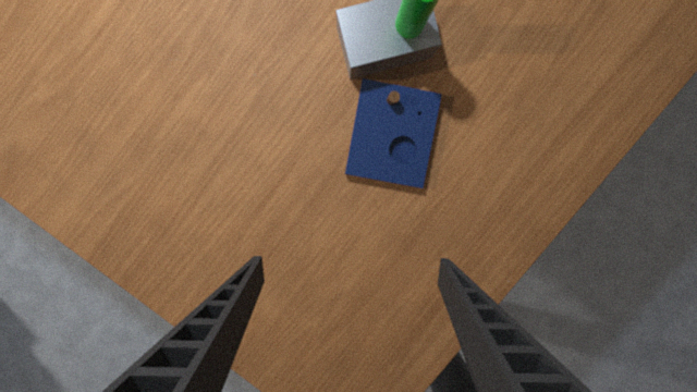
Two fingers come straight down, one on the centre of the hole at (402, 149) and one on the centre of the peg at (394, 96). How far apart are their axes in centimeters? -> 5.7 centimeters.
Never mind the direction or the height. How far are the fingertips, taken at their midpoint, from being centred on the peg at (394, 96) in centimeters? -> 13.9 centimeters.
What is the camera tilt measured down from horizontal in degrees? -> 86 deg.
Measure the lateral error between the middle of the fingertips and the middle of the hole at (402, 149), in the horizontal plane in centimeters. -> 9.8 centimeters.
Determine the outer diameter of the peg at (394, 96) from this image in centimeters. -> 1.2 centimeters.
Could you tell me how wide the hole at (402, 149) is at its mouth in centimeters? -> 3.2 centimeters.
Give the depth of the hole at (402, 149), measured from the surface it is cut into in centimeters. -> 0.9 centimeters.
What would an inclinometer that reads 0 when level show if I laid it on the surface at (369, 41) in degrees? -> 0 deg.
